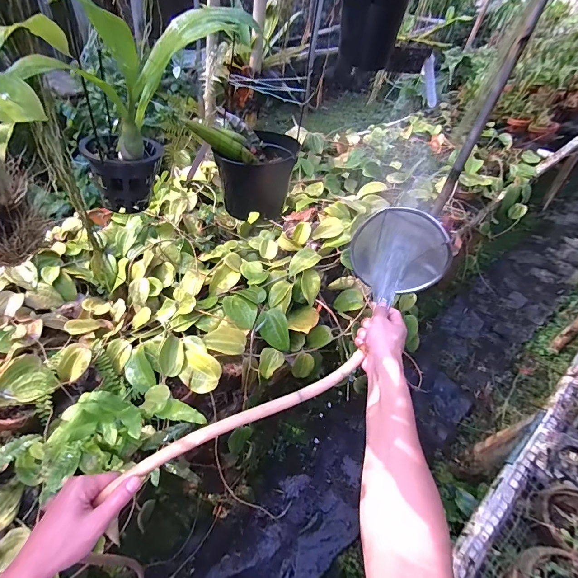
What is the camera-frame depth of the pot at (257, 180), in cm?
58.7
